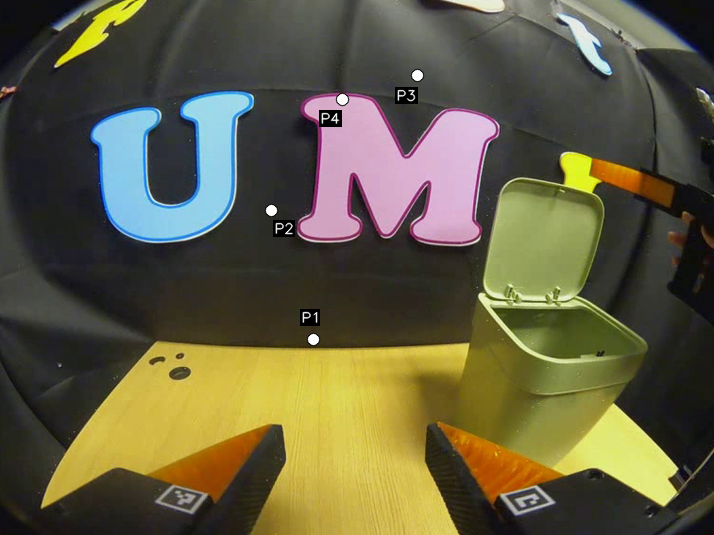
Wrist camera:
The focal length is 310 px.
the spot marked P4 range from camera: 0.433 m
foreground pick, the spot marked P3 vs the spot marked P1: the spot marked P3
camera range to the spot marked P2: 0.504 m
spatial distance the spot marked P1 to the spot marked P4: 0.565 m
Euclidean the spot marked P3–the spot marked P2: 0.384 m
